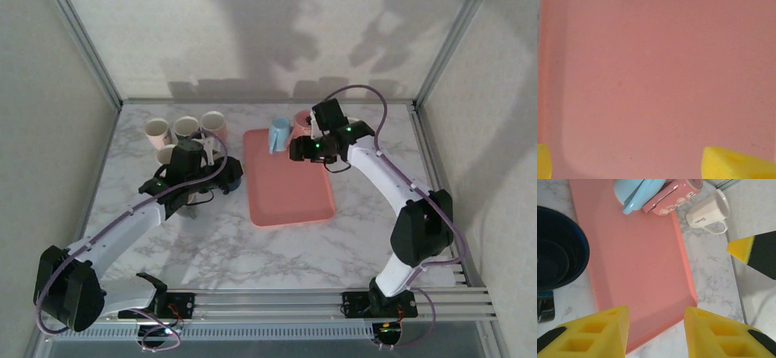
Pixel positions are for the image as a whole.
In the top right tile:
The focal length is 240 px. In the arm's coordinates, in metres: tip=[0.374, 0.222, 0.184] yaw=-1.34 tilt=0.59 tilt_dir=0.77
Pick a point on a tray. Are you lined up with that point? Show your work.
Tray: at (674, 75)
Going straight down, the gripper lands at: (679, 110)
Offset right in the picture ≈ -0.004 m
Offset up in the picture ≈ 0.037 m
Picture right, in the arm's axes = (cos(yaw), sin(yaw)) = (cos(-1.34), sin(-1.34)) = (0.229, -0.973)
Picture up, in the arm's axes = (-sin(yaw), cos(yaw)) = (0.973, 0.229)
Move = offset right * picture right + offset up * picture up = -0.004 * (0.229, -0.973) + 0.037 * (0.973, 0.229) = (0.035, 0.012) m
Target = tip + move = (0.374, 0.222) + (0.035, 0.012) = (0.409, 0.234) m
Length of the move = sqrt(0.035^2 + 0.012^2) = 0.037 m
Lined up (within 0.02 m)? 0.037 >= 0.02, so no
